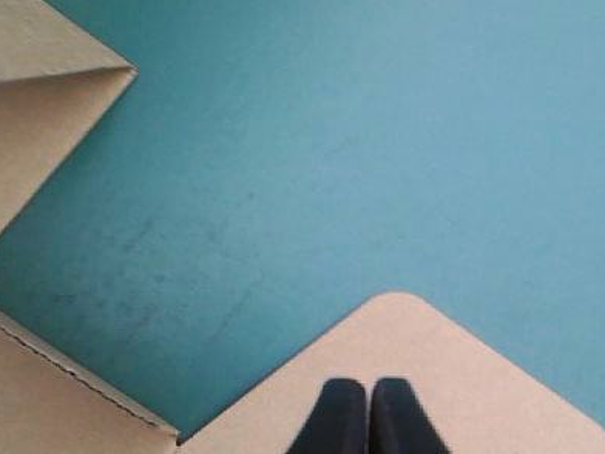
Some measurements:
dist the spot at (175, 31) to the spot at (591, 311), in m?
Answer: 0.206m
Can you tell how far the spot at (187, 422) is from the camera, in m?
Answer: 0.291m
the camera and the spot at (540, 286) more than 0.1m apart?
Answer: yes
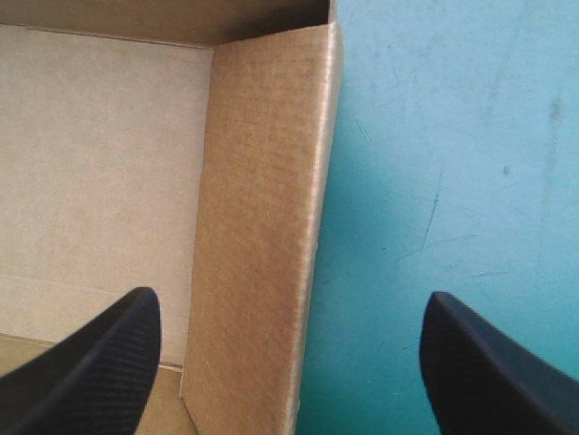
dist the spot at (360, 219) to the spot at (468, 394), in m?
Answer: 0.158m
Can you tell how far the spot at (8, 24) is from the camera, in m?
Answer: 0.254m
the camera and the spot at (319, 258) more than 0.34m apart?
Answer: no
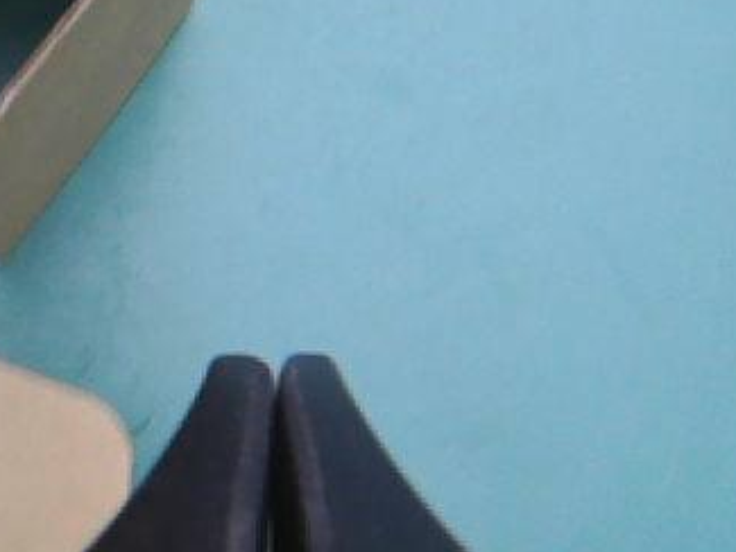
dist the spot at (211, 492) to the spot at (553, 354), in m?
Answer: 0.278m
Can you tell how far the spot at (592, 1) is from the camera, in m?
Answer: 0.375m
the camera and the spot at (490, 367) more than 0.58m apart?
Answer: no
